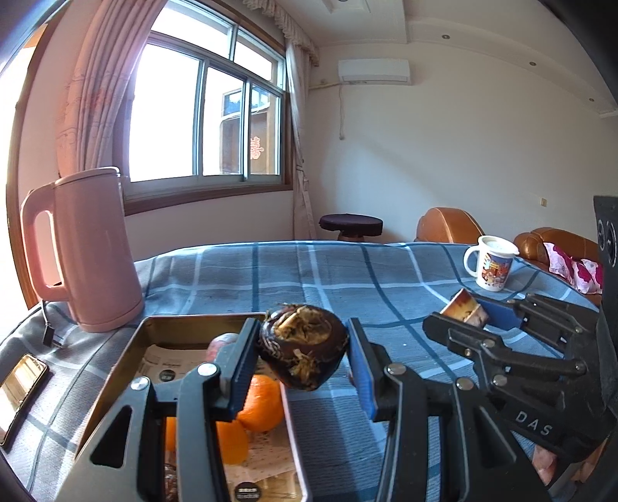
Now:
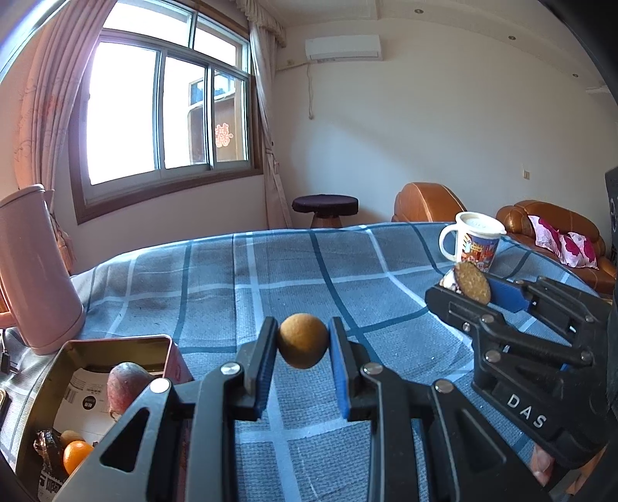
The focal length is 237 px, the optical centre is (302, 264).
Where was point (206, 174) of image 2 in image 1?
[240, 185]
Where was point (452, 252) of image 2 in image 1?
[474, 269]
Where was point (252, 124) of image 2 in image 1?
[284, 140]
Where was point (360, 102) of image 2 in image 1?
[388, 125]
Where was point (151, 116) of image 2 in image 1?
[192, 122]
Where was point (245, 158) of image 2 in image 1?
[276, 172]
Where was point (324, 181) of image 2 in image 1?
[351, 201]
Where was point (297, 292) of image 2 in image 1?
[354, 293]
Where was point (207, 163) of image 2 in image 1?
[241, 174]
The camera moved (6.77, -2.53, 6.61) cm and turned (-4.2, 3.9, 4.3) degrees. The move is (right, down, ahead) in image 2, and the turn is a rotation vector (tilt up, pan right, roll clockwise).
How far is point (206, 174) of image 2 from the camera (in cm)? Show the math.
Match in image 1: (240, 185)
Lens distortion: too large to triangulate
Depth by eye ≈ 152.5 cm
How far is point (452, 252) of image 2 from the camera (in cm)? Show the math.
Match in image 1: (474, 269)
Lens distortion: too large to triangulate
Depth by eye ≈ 39.5 cm
